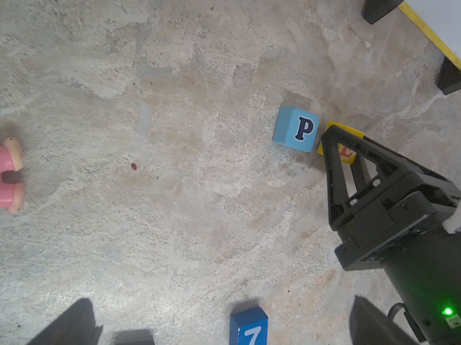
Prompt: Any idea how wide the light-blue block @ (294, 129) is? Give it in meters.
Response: Something like 0.033 meters.

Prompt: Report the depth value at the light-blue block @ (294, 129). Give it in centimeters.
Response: Estimated at 21.3 centimeters.

